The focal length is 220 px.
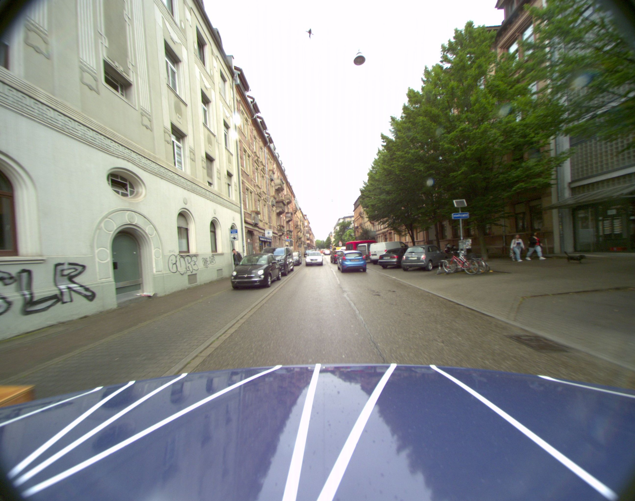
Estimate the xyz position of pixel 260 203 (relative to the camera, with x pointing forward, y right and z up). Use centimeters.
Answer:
(2430, -637, 541)

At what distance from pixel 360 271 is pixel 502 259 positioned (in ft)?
31.0

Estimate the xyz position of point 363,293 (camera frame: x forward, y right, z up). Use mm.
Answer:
(8339, 1689, -1519)

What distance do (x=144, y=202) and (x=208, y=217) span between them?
451 centimetres

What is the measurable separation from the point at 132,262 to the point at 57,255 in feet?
8.63

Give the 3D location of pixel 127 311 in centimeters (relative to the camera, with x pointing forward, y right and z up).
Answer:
(686, -587, -180)

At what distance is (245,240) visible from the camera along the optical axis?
1797 cm

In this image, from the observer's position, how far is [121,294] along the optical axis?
23.4 ft

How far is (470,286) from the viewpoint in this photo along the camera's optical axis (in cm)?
827

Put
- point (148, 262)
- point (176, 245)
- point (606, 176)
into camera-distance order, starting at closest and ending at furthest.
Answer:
1. point (148, 262)
2. point (176, 245)
3. point (606, 176)

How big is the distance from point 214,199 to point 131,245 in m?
6.47

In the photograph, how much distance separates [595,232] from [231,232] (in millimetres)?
21434

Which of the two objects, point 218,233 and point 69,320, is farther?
point 218,233

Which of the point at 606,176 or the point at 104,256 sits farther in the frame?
the point at 606,176

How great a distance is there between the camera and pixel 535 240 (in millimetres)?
11889

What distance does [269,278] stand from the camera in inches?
383

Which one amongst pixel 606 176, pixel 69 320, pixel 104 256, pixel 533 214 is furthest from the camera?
pixel 533 214

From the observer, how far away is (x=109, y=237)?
6620mm

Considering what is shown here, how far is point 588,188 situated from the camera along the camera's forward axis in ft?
38.6

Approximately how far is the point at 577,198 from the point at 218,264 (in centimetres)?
2044

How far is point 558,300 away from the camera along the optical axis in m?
5.80

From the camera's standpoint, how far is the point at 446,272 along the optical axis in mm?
11171

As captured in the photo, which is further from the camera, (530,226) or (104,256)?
(530,226)
